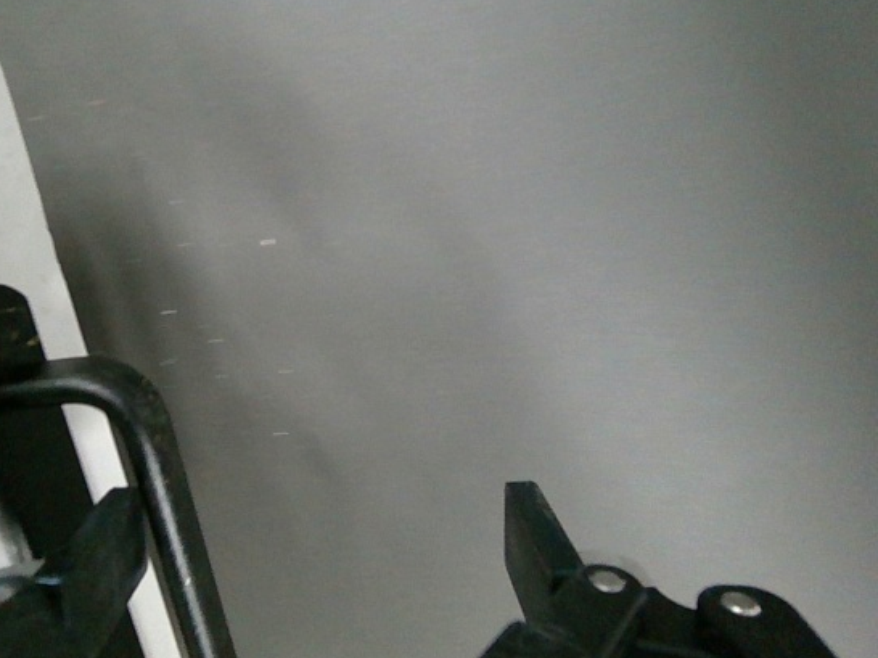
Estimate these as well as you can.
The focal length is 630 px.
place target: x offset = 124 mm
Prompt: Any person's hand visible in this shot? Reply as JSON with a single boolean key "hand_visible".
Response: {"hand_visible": false}

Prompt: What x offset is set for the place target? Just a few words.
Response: 124 mm

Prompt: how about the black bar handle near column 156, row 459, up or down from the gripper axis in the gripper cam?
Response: Up

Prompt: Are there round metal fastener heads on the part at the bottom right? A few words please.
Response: Yes, two of them.

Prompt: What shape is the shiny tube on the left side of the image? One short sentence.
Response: It's a round bar with a smooth, rounded bend.

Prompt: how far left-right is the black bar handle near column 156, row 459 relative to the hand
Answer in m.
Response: 0.036 m to the left

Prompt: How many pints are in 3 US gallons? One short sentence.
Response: There are 24 US pints in 3 US gallons.

